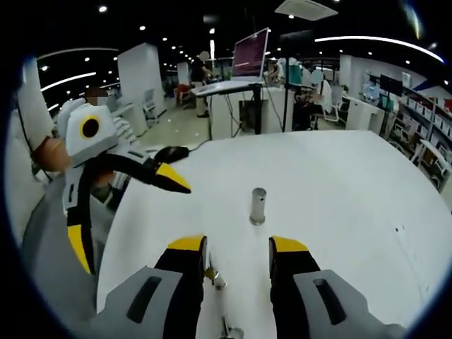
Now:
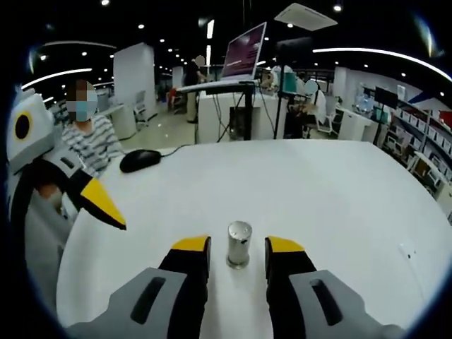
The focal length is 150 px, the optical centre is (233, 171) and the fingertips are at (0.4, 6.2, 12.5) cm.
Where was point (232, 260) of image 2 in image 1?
[253, 218]
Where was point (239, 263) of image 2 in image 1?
[258, 220]
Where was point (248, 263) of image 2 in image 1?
[264, 222]
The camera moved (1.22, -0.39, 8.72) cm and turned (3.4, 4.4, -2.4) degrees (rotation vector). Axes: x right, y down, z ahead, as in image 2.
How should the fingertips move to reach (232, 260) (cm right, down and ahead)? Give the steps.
Same point in image 1: (253, 218)
Lens distortion: too large to triangulate
Estimated depth: about 13.4 cm
Right of the camera: about -0.1 cm
Down from the camera: about 9.0 cm
From the fingertips = (right, down, depth) - fingertips = (-0.1, 9.0, 13.4) - (0.4, 6.2, 12.5) = (-0.5, 2.8, 0.9) cm
Between the fingers? no
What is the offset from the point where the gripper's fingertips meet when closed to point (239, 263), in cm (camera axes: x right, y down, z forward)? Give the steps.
Same point in image 1: (258, 220)
Lens distortion: too large to triangulate
Estimated depth: about 13.7 cm
Right of the camera: about 0.5 cm
Down from the camera: about 9.6 cm
From the fingertips = (right, down, depth) - fingertips = (0.5, 9.6, 13.7) - (0.4, 6.2, 12.5) = (0.1, 3.4, 1.2) cm
Between the fingers? no
